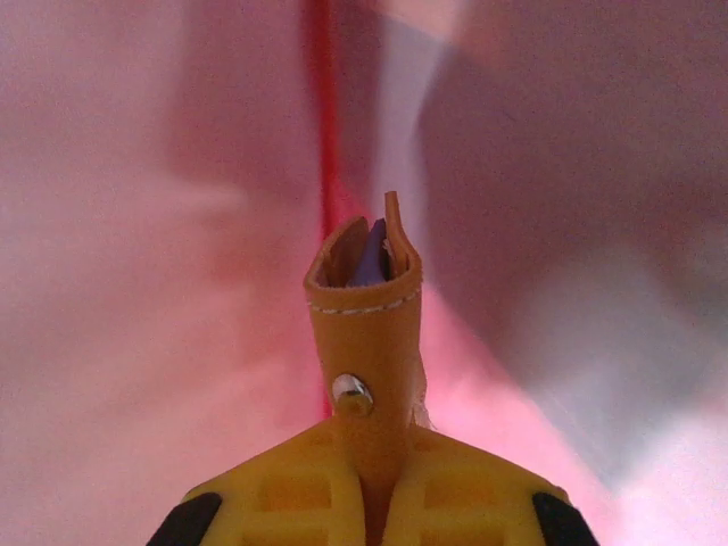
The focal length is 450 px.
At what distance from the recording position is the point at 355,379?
62mm

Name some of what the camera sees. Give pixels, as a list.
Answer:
- tan pouch (364, 330)

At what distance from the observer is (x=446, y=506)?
6.9cm

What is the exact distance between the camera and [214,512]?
0.194 ft

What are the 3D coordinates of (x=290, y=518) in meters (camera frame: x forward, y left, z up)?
(0.059, 0.010, -0.032)

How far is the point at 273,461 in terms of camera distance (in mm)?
73

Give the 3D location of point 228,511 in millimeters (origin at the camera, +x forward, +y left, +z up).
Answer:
(60, 18, -31)

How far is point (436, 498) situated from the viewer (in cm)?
7.0

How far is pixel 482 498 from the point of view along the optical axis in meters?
0.065

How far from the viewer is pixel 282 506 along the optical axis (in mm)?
71

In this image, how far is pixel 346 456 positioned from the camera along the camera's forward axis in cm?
7.3
